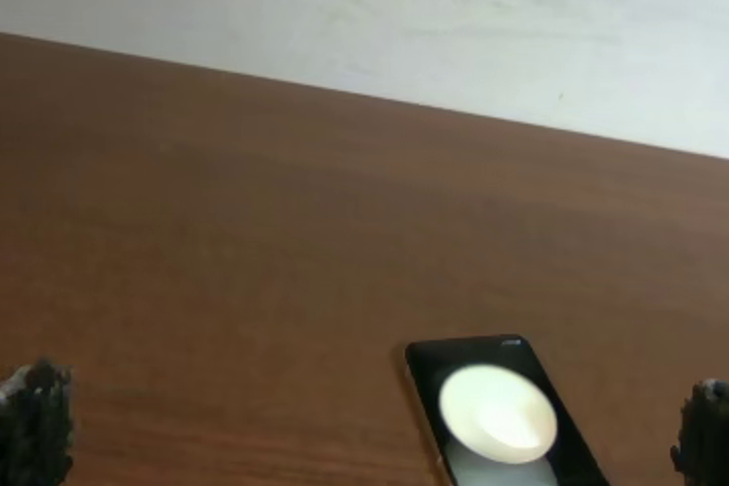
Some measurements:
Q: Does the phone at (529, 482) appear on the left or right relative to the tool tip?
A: Right.
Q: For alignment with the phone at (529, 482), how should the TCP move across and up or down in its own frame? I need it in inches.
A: 2.4 inches to the right; 6.8 inches down.
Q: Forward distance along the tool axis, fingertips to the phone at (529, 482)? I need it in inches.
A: 5.0 inches.
